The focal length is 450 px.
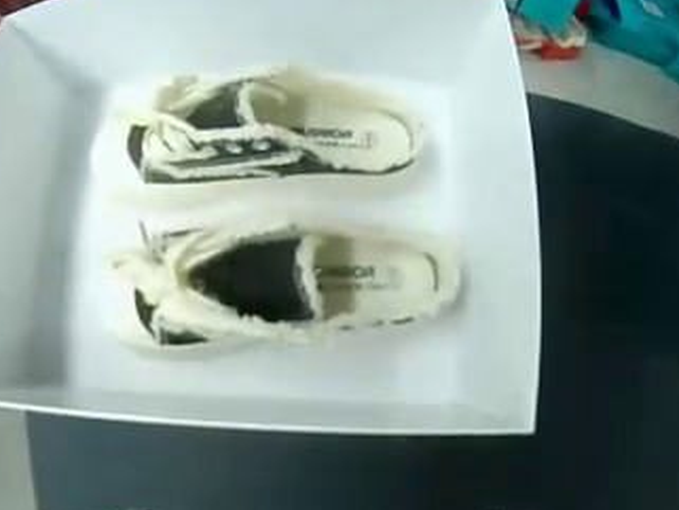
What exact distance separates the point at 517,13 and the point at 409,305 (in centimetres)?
125.4

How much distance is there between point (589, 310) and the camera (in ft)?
1.173

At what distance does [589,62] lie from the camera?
134.7 centimetres

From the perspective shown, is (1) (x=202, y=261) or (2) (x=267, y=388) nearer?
(1) (x=202, y=261)

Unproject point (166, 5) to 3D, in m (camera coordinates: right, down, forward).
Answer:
(-0.124, -0.200, 0.287)

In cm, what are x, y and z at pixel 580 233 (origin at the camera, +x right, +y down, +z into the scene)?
(22.1, -3.1, 37.4)

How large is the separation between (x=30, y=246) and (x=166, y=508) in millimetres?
255

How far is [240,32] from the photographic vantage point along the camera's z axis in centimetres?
33.2

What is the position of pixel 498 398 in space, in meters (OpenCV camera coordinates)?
(0.097, 0.082, 0.247)

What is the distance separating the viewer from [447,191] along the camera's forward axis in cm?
37.0

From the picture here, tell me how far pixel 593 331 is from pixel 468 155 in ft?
0.619

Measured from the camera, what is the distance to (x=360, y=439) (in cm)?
32.2

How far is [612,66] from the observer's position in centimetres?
135.5

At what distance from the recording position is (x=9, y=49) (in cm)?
26.4

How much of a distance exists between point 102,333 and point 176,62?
24.9cm

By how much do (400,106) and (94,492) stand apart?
1.338 ft

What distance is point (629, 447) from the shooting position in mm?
330

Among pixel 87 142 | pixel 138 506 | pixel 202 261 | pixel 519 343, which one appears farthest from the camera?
pixel 87 142

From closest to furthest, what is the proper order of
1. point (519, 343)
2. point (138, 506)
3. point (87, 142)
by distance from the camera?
1. point (519, 343)
2. point (138, 506)
3. point (87, 142)

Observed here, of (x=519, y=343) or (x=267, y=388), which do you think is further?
(x=267, y=388)

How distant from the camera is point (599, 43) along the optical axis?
1377 mm

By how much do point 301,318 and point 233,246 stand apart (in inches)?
2.39
